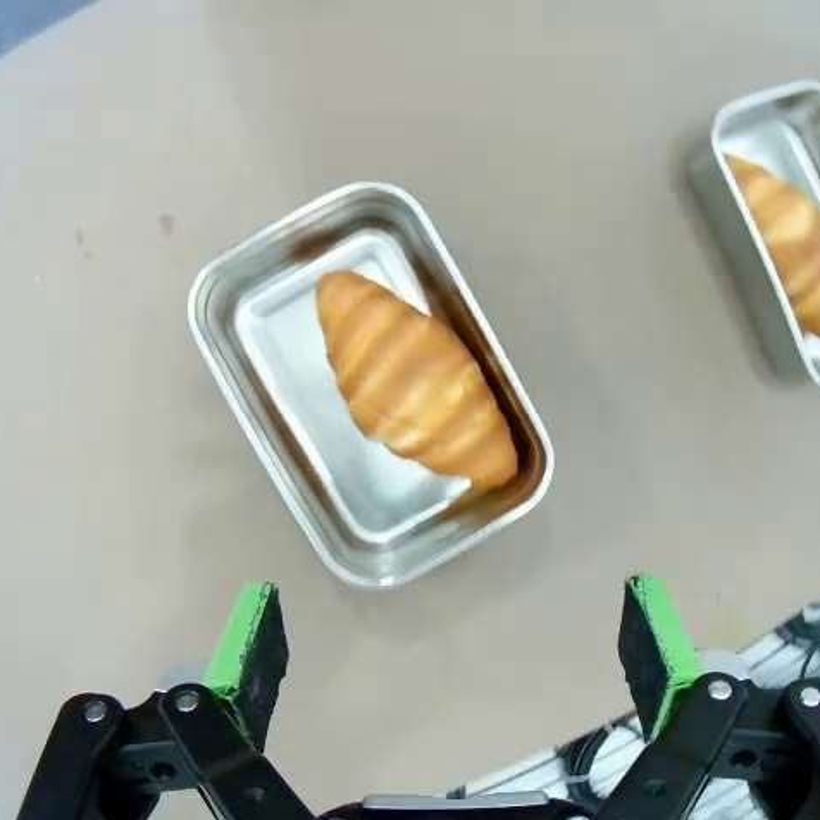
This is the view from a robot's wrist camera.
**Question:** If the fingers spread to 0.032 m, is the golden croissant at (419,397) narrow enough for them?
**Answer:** no

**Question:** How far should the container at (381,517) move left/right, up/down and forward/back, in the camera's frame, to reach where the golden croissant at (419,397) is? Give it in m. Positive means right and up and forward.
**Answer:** (+0.023, +0.067, -0.049)

